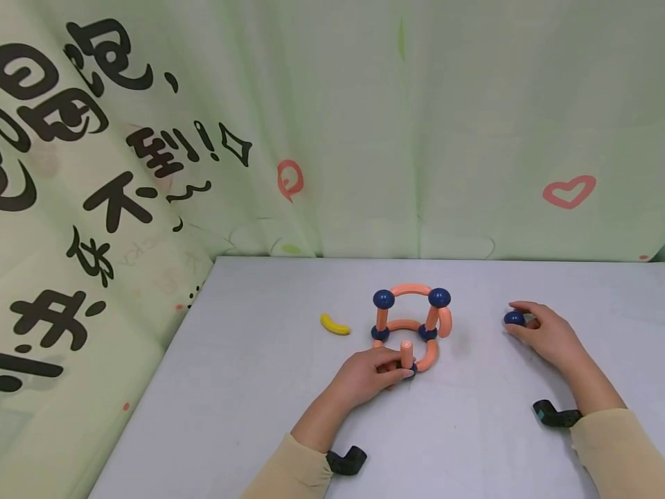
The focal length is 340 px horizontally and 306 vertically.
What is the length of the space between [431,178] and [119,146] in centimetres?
52.6

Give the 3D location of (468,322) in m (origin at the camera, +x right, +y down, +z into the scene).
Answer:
(0.254, 0.151, 0.613)

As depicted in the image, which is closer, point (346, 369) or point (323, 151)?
point (346, 369)

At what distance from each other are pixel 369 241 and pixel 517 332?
0.345 meters

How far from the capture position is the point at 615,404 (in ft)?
1.412

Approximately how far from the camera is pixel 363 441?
50.9cm

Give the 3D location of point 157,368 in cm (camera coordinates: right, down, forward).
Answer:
(-33.3, 25.2, 67.1)

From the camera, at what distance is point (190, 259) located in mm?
742

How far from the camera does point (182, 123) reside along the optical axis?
1.951ft

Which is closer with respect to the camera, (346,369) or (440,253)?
(346,369)

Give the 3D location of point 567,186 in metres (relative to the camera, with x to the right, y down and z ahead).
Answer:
(0.414, -0.123, 0.567)

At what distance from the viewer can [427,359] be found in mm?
571

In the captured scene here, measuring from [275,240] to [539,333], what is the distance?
55.7cm

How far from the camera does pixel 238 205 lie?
2.414 feet

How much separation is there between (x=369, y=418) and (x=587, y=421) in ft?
0.990

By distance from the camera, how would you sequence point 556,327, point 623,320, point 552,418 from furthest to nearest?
point 623,320 → point 556,327 → point 552,418

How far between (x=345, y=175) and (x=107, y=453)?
25.27 inches

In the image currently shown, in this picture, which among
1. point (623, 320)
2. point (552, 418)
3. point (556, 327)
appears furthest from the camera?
point (623, 320)

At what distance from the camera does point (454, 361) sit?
1.887 ft

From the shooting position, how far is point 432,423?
0.513 m

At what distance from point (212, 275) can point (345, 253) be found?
1.022ft

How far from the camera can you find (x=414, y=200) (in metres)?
0.638

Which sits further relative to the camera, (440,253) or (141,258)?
(440,253)
